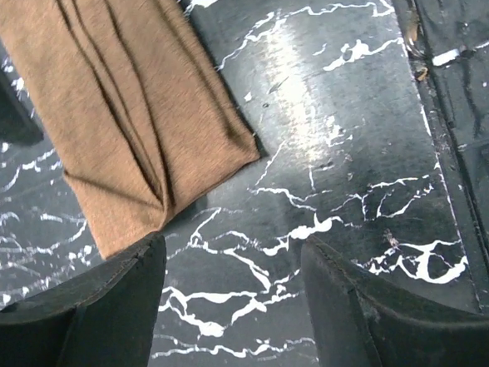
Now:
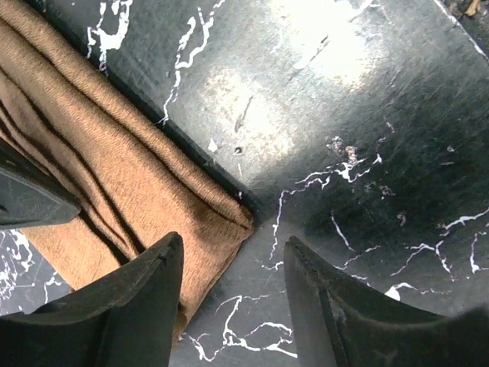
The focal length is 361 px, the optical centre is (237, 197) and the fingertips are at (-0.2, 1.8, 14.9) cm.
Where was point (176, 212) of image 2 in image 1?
[214, 127]
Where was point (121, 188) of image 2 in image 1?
[163, 102]
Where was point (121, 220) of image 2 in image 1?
[152, 125]
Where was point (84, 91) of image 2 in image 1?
[172, 23]
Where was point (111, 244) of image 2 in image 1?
[130, 142]
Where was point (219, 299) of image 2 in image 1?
[200, 207]
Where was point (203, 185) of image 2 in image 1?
[234, 118]
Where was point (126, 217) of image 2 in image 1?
[159, 124]
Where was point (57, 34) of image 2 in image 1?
out of view
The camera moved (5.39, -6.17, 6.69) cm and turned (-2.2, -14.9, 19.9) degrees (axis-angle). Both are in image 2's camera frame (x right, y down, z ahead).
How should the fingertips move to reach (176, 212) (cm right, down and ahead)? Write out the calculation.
Match in image 1: (214, 127)
Lens distortion: small
With the camera's turn undone = (214, 127) rotated by (2.2, 14.9, -19.9) degrees = (282, 108)
Disparity in x = 282 − 176 = 106 px
Pixels from centre = 282 − 237 = 45 px
Depth = (focal length × move right − pixels from centre × move ahead) ÷ disparity = (361 × 5.39 − 45 × 6.69) ÷ 106 = (1945.79 − 301.05) ÷ 106 = 1644.74 ÷ 106 = 15.5 cm
Right of the camera = (x − centre x) × depth ÷ focal length = (176 − 237) × 15.5 ÷ 361 = -2.6 cm
Down from the camera = (y − centre y) × depth ÷ focal length = (212 − 197) × 15.5 ÷ 361 = 0.6 cm
From the fingertips = (right, down, depth) − fingertips = (-2.6, 0.6, 15.5) − (-0.2, 1.8, 14.9) = (-2.4, -1.2, 0.6) cm
Between the fingers? maybe
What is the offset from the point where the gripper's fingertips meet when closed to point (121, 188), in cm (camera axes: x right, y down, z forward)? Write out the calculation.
Match in image 1: (163, 102)
Lens distortion: small
With the camera's turn undone = (163, 102) rotated by (2.2, 14.9, -19.9) degrees = (226, 105)
Disparity in x = 226 − 121 = 105 px
Pixels from centre = 226 − 237 = -11 px
Depth = (focal length × move right − pixels from centre × move ahead) ÷ disparity = (361 × 5.39 − (-11) × 6.69) ÷ 105 = (1945.79 − (-73.59)) ÷ 105 = 2019.38 ÷ 105 = 19.2 cm
Right of the camera = (x − centre x) × depth ÷ focal length = (121 − 237) × 19.2 ÷ 361 = -6.2 cm
Down from the camera = (y − centre y) × depth ÷ focal length = (188 − 197) × 19.2 ÷ 361 = -0.5 cm
From the fingertips = (right, down, depth) − fingertips = (-6.2, -0.5, 19.2) − (-0.2, 1.8, 14.9) = (-6.0, -2.3, 4.3) cm
Between the fingers? no
